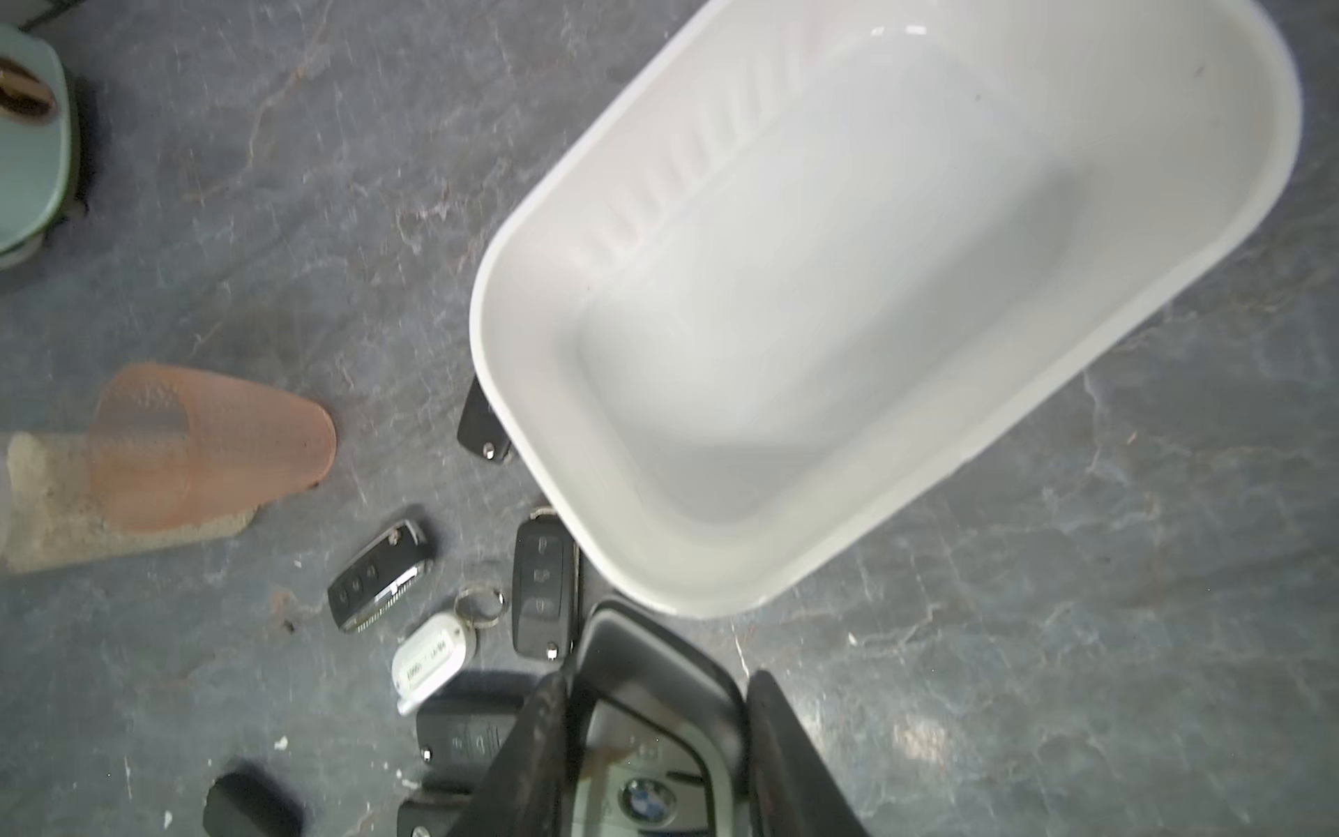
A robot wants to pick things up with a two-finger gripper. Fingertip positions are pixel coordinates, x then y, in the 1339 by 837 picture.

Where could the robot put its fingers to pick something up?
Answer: [[368, 531], [414, 615]]

